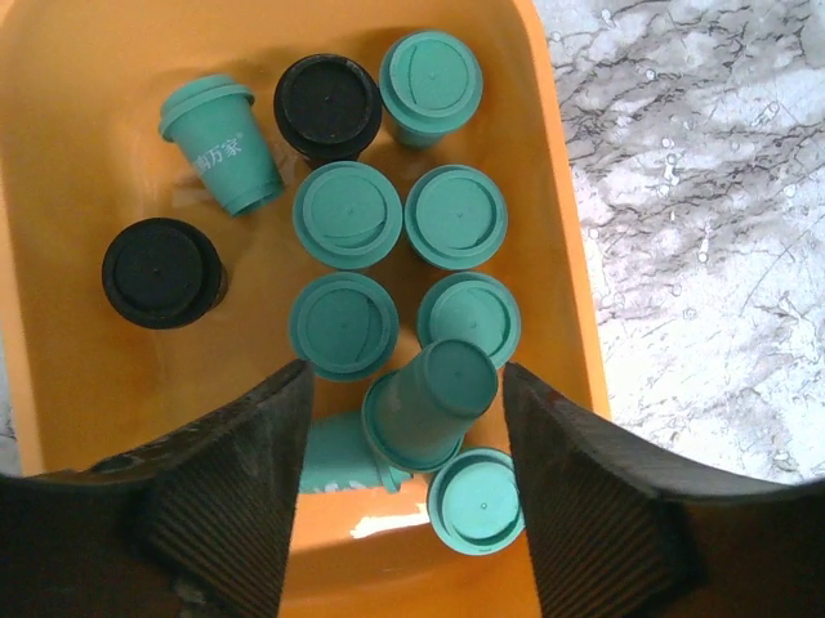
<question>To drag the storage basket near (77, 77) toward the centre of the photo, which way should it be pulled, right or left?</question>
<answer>Right.</answer>
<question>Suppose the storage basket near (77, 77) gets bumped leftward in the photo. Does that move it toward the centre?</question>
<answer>No.</answer>
